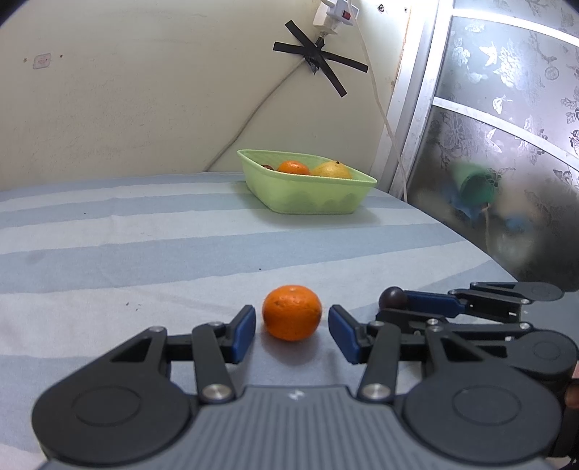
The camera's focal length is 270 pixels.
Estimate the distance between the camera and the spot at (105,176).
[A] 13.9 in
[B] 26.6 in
[A] 13.9 in
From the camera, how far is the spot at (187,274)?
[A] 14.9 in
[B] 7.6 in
[B] 7.6 in
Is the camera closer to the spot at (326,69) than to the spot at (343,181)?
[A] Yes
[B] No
[B] No
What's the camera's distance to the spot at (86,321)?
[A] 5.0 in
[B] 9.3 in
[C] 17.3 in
[A] 5.0 in
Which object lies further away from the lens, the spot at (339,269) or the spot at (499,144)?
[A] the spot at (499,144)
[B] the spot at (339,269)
[A] the spot at (499,144)
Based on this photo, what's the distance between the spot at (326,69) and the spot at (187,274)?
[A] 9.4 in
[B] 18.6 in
[B] 18.6 in
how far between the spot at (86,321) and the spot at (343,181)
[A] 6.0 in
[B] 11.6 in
[B] 11.6 in
